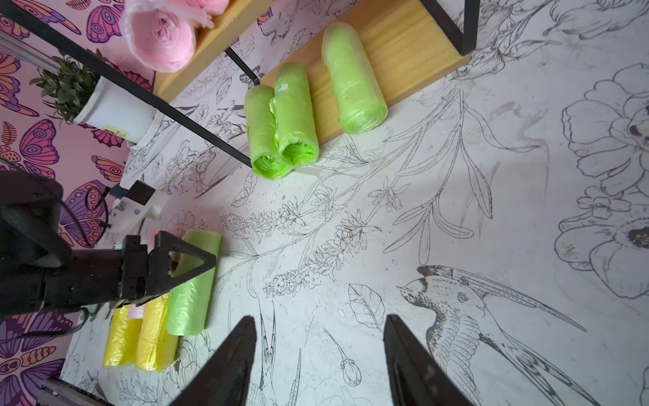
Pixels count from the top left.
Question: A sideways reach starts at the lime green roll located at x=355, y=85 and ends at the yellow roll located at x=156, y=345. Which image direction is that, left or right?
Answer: left

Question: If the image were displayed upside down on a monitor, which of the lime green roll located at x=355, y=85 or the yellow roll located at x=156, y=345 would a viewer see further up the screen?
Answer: the yellow roll

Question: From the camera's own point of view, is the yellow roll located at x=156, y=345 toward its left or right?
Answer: left

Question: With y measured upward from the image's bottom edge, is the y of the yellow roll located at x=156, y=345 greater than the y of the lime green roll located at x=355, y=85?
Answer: no

